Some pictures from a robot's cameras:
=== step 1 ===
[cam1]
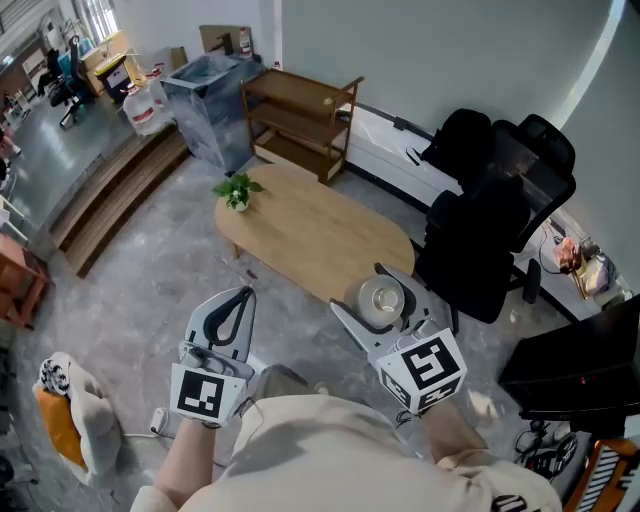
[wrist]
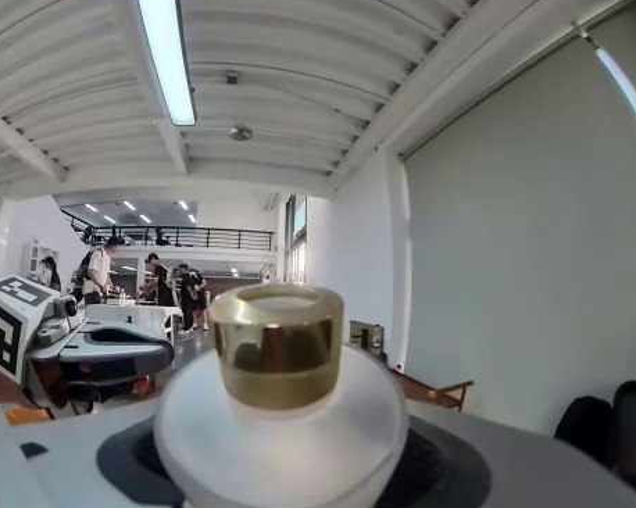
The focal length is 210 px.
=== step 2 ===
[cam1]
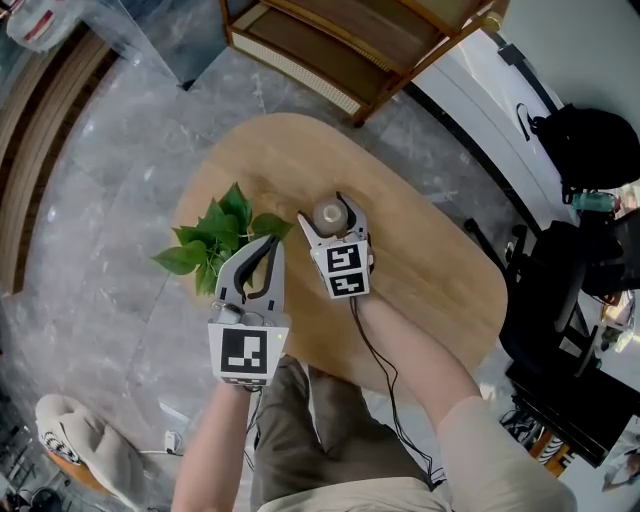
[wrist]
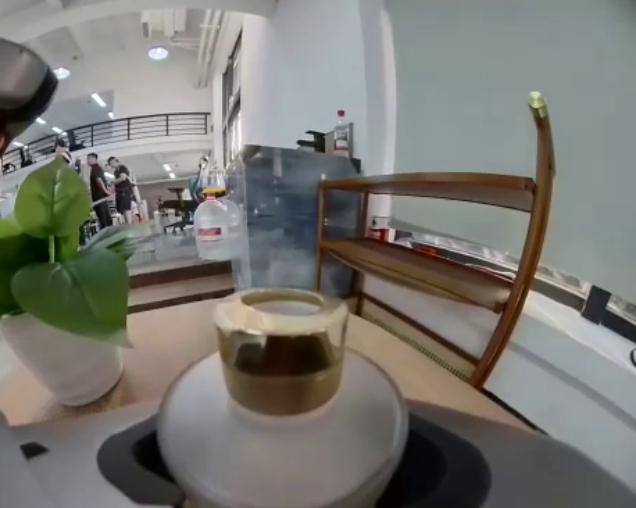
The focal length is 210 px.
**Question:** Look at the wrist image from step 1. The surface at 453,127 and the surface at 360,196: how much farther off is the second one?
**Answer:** About 0.95 metres.

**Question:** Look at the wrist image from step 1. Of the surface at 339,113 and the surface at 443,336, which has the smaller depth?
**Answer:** The nearer one is the surface at 443,336.

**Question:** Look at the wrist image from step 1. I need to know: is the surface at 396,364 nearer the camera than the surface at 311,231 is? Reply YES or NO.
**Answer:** YES.

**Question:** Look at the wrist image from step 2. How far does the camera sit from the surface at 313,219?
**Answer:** Its depth is about 0.89 metres.

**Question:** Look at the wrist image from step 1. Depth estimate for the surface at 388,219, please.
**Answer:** I'd say 1.90 metres.

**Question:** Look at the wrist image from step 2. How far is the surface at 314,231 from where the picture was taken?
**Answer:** The camera is 0.91 metres from the surface at 314,231.

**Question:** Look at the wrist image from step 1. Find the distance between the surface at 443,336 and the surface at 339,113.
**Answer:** ~2.14 metres

